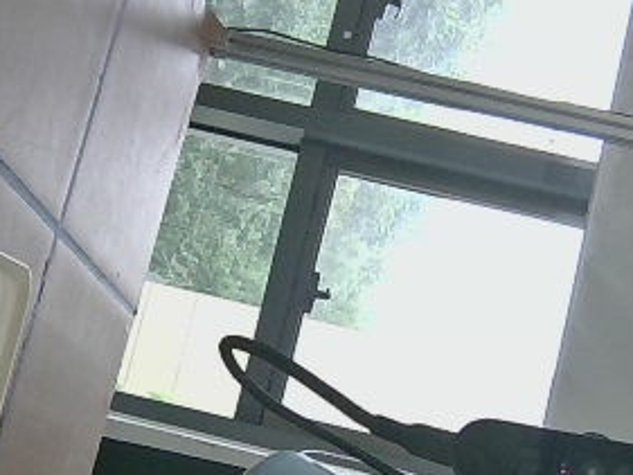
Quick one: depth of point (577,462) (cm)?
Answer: 34.4
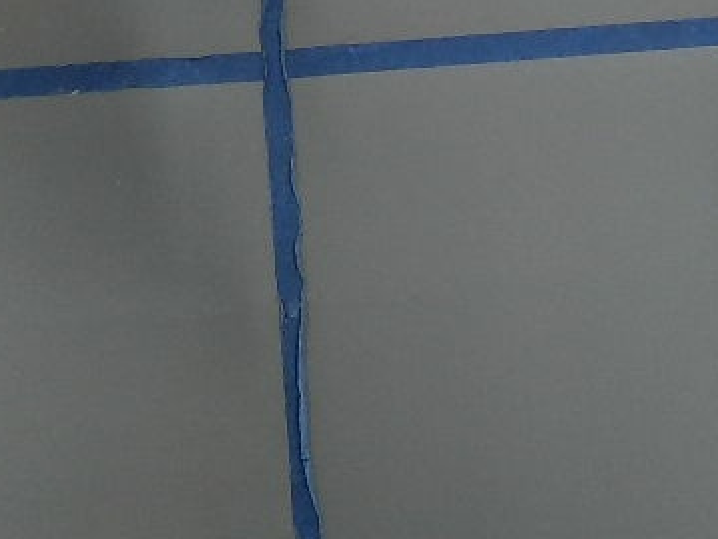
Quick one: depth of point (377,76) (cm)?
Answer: 31.4
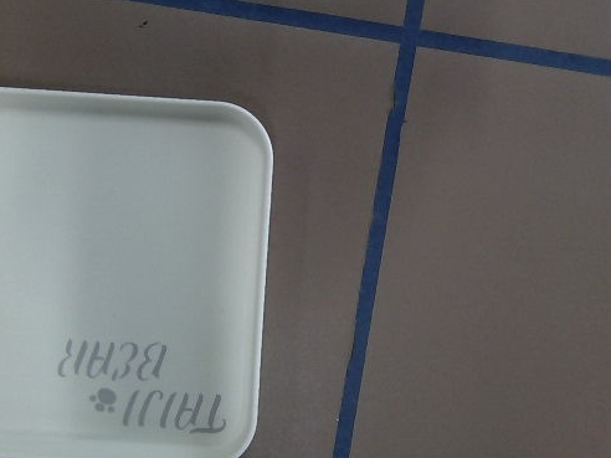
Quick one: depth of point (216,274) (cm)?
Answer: 35.4
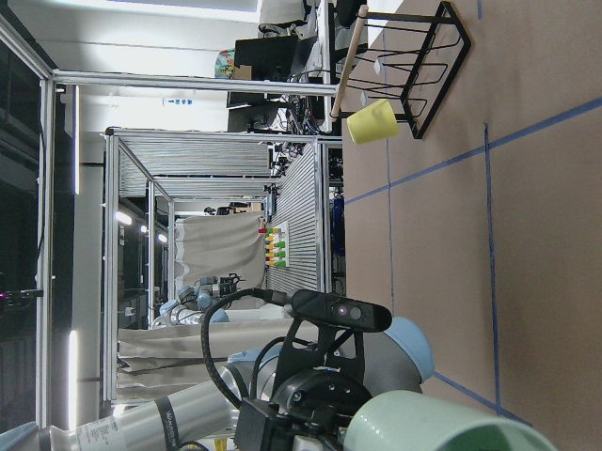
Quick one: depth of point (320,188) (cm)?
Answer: 218.4
